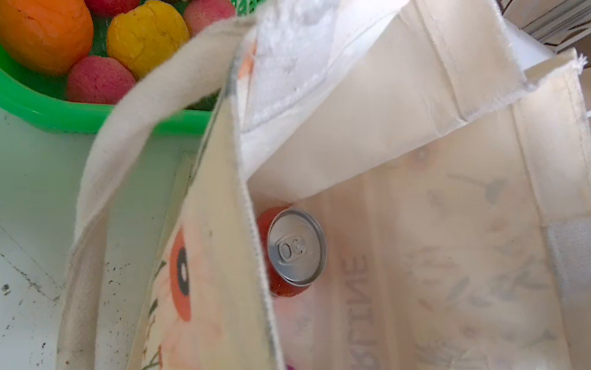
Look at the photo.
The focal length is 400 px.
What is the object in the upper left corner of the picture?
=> It is a green plastic container holding rounded objects in orange, yellow and pink.
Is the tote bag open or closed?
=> Open
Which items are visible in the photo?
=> The photo shows a fabric bag with a can inside it and a green container holding colourful rounded objects, all on a pale surface.
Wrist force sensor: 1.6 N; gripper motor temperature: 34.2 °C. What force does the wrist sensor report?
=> The wrist sensor reports a force of 1.6 N.
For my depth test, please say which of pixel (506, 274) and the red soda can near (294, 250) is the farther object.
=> The red soda can near (294, 250).
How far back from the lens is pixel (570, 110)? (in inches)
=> 8.0 inches.
